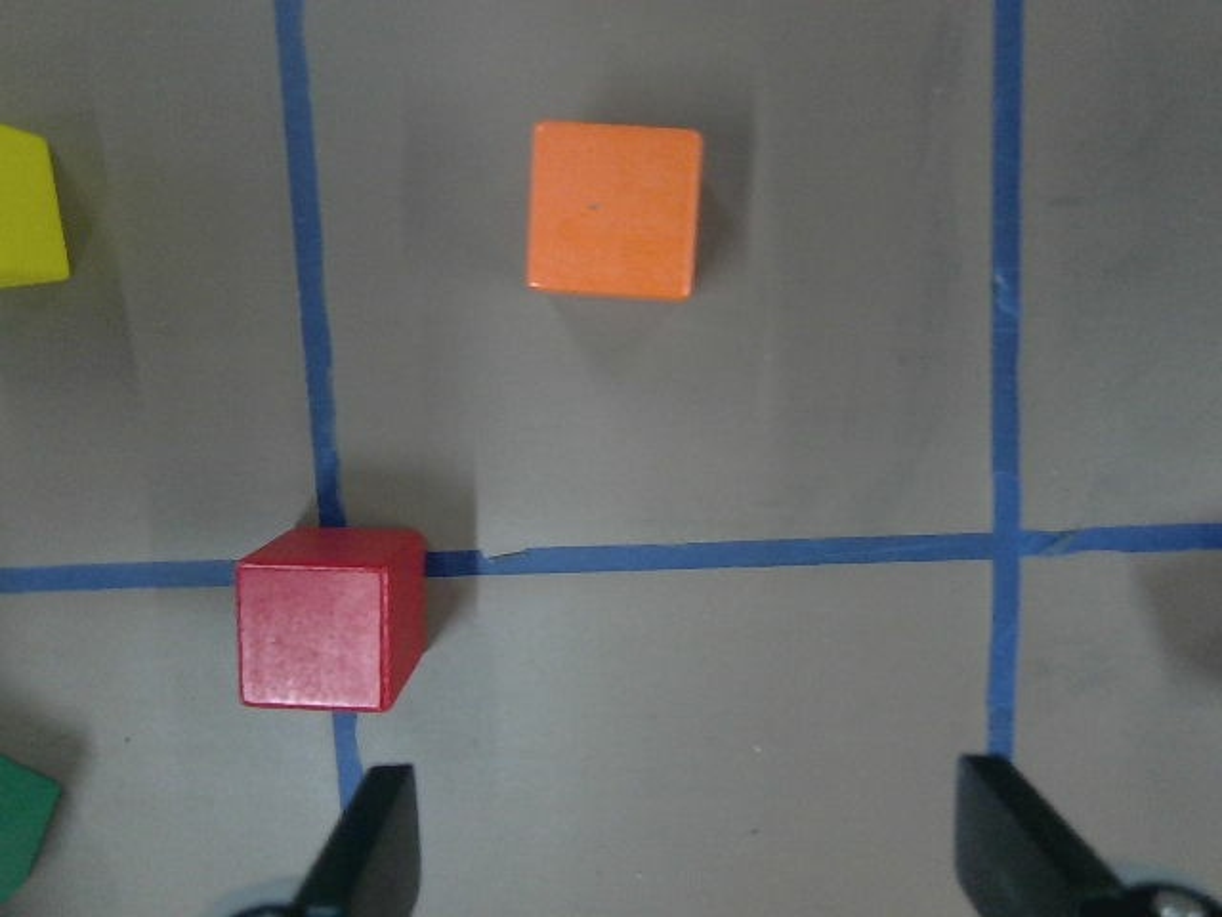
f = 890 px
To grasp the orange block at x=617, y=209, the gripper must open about 0.05 m.
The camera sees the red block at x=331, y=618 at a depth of 0.28 m.
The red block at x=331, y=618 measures 0.07 m across.
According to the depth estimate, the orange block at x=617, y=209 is 0.26 m from the camera.
